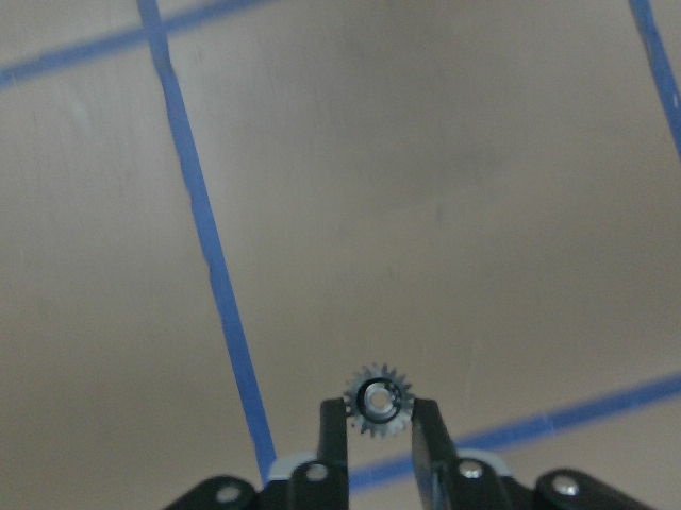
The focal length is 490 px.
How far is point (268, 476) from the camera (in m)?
0.233
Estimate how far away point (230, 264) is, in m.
0.249
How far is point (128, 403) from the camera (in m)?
0.248
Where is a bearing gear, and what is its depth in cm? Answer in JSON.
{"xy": [379, 401], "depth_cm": 16.5}
